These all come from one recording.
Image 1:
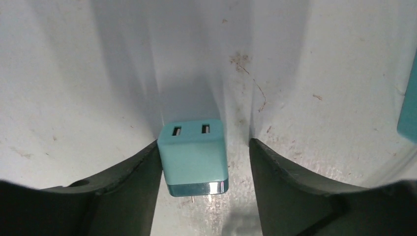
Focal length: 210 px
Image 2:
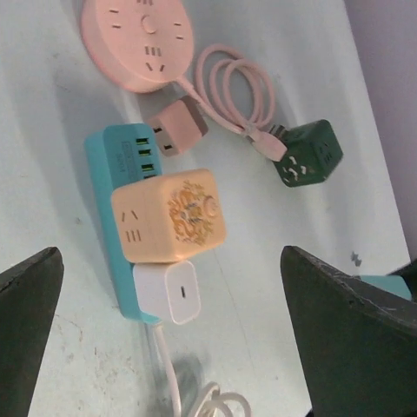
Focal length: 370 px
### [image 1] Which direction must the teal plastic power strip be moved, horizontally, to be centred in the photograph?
left

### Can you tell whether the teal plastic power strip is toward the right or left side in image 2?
left

